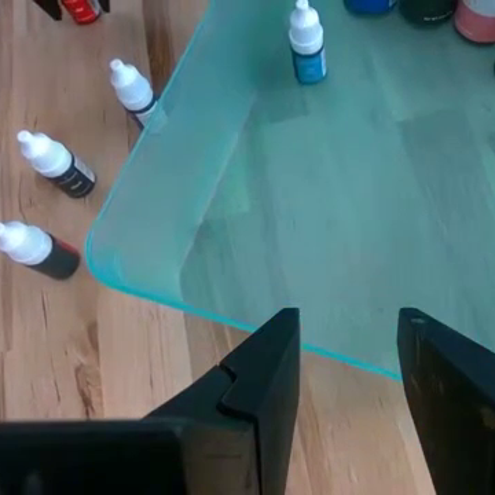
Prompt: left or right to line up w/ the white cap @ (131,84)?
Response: left

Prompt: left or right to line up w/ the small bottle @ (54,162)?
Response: left

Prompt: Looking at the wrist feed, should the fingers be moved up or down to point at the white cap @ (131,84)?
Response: up

